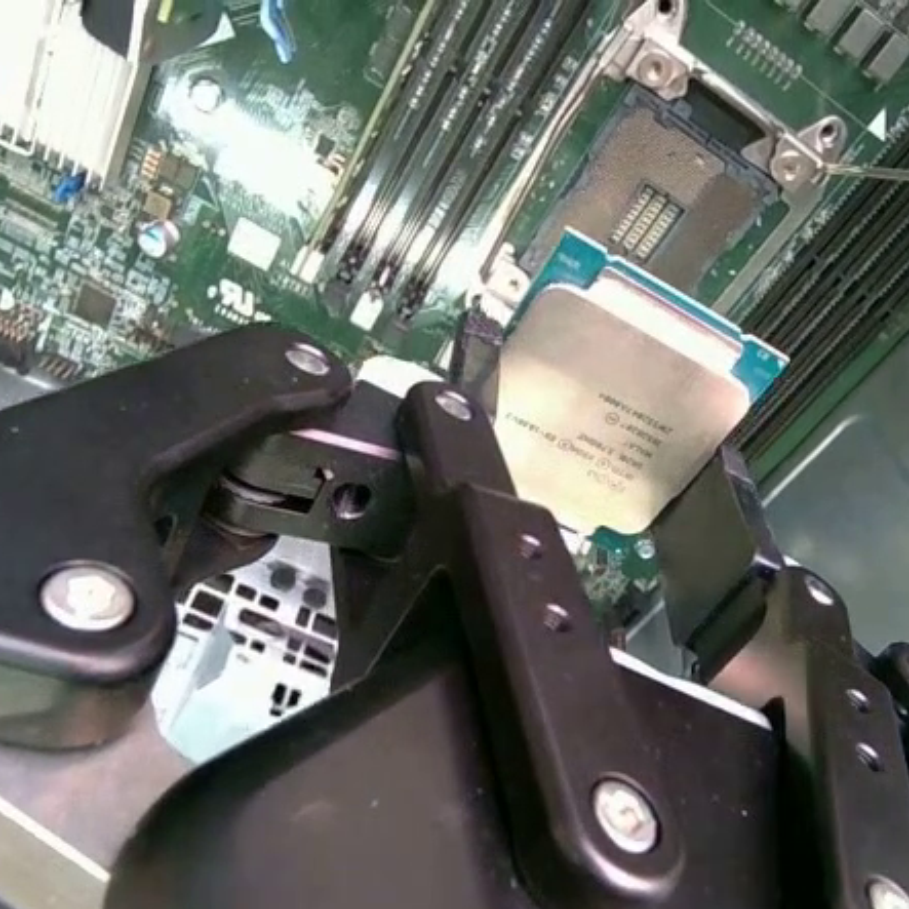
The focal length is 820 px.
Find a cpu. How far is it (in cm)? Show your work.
Pixel: (635, 401)
Endpoints: (504, 335), (707, 460)
Apparent size = sqrt((707 - 504)^2 + (460 - 335)^2) = 238 px
Real size: about 4.4 cm
Depth = focal length * real size / apparent size = 820 * 4.4 / 238 = 15.2 cm
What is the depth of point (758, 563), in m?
0.13
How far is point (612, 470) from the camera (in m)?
0.15
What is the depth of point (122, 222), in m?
0.24
